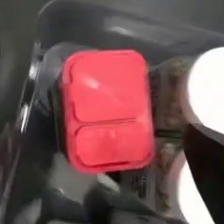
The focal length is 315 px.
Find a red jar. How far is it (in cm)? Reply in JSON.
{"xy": [106, 108], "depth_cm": 16.5}
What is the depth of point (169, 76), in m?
0.180
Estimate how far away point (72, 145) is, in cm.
16.2
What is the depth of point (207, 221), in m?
0.141
